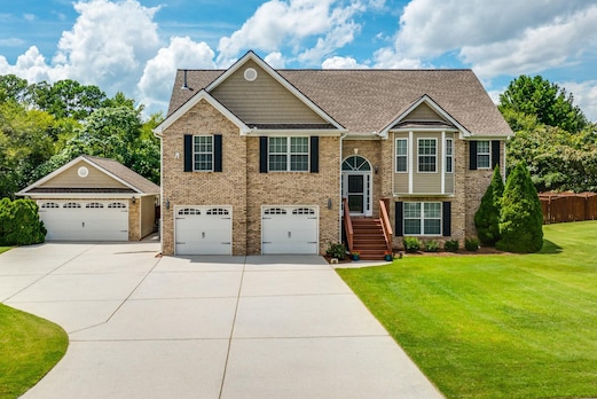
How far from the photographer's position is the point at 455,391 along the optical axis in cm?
688

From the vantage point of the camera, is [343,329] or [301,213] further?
[301,213]

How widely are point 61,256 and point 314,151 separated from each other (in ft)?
37.7

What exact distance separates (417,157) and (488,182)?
4.09 metres

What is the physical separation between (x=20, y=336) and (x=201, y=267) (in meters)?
7.85

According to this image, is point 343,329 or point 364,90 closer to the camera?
point 343,329

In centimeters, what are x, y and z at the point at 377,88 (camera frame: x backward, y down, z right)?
(-2341, -579, 411)

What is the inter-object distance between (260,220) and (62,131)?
2981 cm

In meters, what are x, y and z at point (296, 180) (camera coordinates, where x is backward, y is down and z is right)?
(-19.03, -0.82, -0.11)

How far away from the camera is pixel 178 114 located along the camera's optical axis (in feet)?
59.5

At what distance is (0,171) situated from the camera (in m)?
27.5

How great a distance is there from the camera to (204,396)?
264 inches

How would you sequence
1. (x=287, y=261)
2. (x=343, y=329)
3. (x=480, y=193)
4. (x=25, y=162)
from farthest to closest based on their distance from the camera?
(x=25, y=162) → (x=480, y=193) → (x=287, y=261) → (x=343, y=329)

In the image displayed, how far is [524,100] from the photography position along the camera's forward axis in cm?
5687

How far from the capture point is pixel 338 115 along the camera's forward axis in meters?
21.6

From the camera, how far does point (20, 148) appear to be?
28.0 metres

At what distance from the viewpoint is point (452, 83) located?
24.1 meters

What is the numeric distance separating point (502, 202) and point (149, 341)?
1679 centimetres

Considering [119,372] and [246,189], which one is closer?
[119,372]

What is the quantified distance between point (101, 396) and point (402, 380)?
474 cm

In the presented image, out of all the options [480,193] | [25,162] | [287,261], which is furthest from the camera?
[25,162]

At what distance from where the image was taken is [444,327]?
9945mm

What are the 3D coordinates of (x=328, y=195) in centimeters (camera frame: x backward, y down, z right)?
(-1912, -18, 126)
